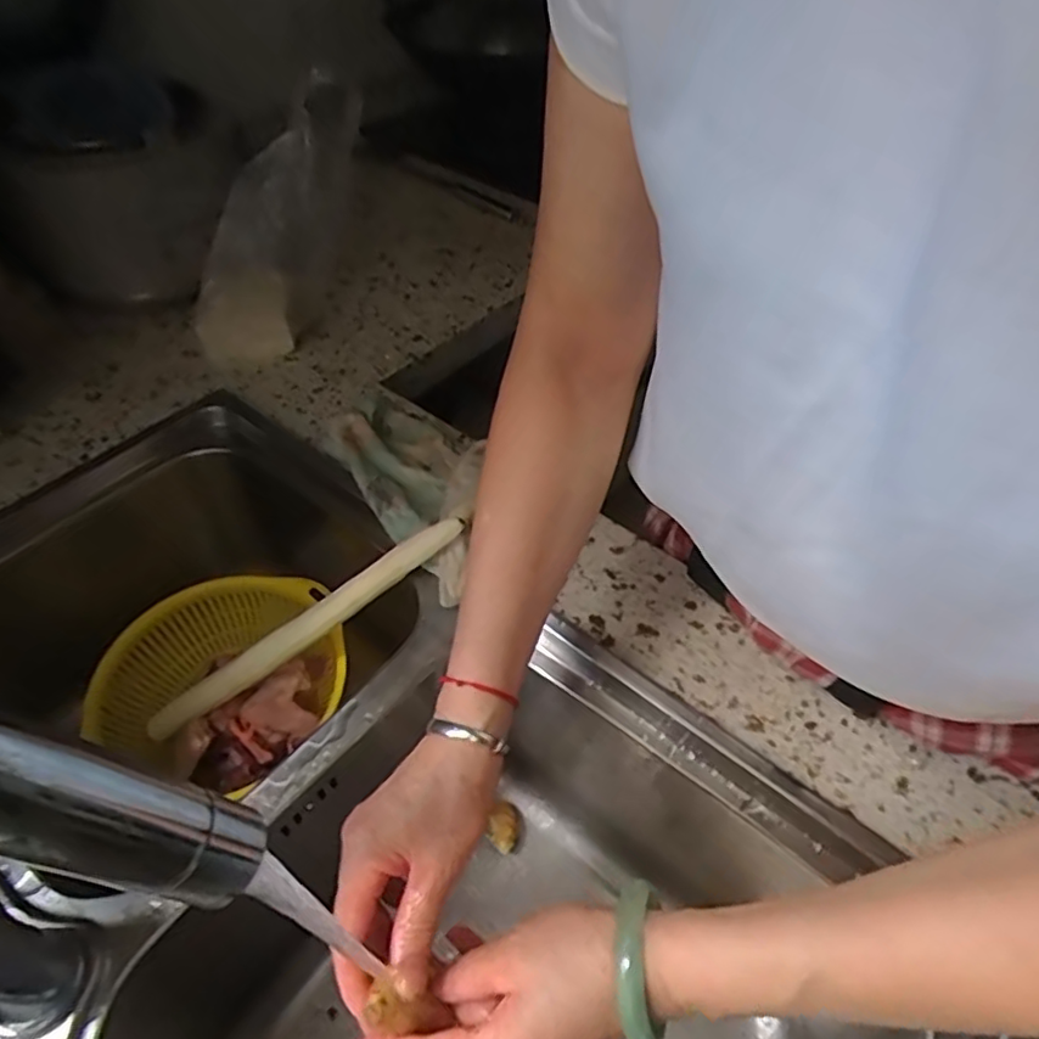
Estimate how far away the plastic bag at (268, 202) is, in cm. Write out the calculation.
Endpoints: (325, 71), (240, 368)
Real size ≈ 29.3 cm
Size in pixels = √((325 − 240)² + (368 − 71)²) = 309 px
Focal length ≈ 690 px
Distance from the camera = focal length × real size ÷ size in pixels = 690 × 29.3 ÷ 309 = 65.4 cm
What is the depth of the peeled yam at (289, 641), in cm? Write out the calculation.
Endpoints: (149, 737), (470, 516)
Real size ≈ 32.3 cm
Size in pixels = √((470 − 149)² + (737 − 516)²) = 390 px
Distance from the camera = focal length × real size ÷ size in pixels = 690 × 32.3 ÷ 390 = 57.1 cm
